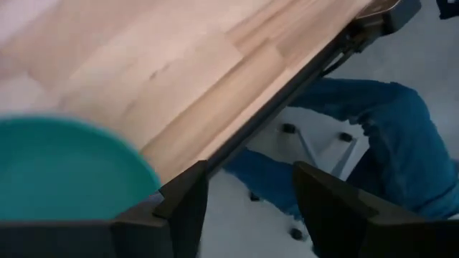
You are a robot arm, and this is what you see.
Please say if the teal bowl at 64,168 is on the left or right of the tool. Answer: Left.
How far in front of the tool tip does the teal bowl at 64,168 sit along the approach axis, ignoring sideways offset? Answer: 0.086m.
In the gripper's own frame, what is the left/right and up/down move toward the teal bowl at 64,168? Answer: 0.160m left; 0.047m down.
